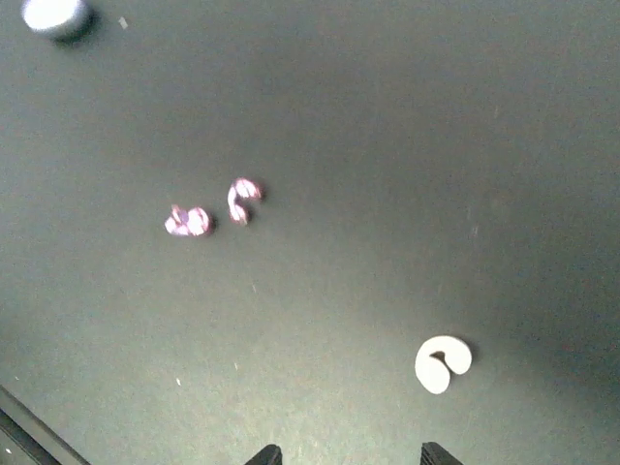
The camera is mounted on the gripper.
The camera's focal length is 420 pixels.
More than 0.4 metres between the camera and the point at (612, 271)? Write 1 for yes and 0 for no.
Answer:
0
